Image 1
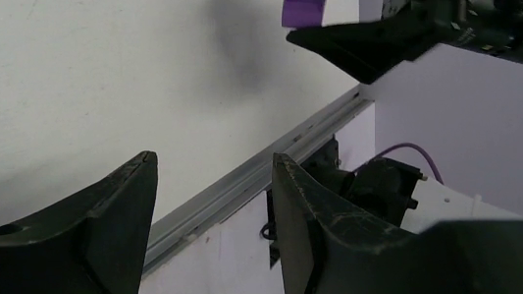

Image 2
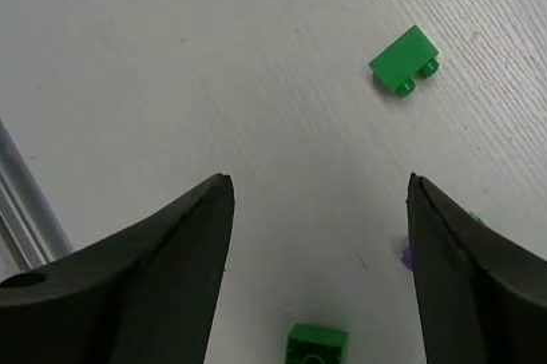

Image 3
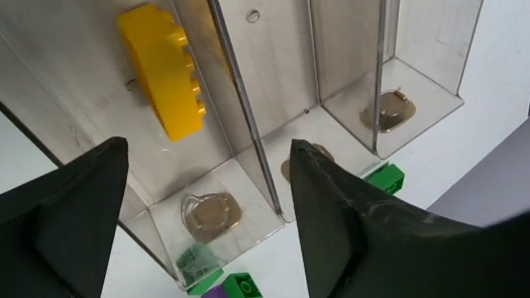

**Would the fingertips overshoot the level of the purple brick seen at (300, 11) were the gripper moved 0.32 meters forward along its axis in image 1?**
Yes.

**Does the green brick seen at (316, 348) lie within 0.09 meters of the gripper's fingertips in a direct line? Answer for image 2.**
No.

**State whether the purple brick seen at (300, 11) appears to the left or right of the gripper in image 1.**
right

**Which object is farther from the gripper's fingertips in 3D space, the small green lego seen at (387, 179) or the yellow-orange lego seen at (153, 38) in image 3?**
small green lego

